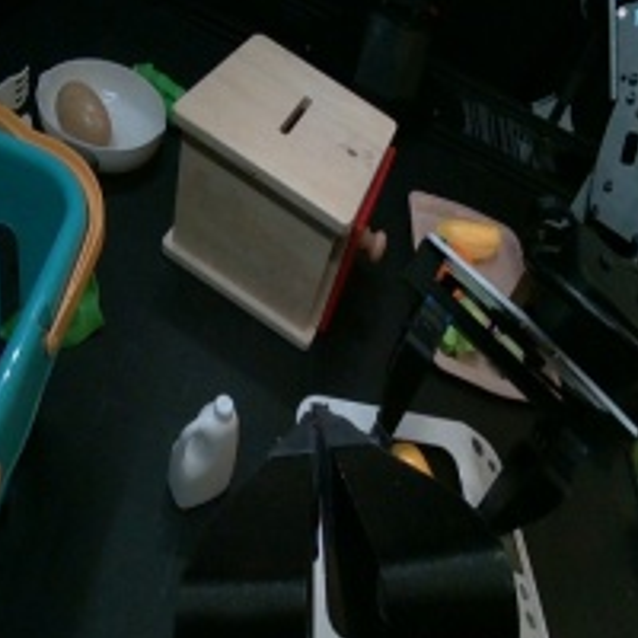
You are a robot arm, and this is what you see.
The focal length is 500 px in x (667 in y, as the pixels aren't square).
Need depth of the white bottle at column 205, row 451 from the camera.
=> 313 millimetres
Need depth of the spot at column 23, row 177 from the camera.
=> 287 millimetres
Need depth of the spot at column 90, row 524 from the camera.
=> 318 millimetres
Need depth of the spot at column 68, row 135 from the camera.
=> 475 millimetres
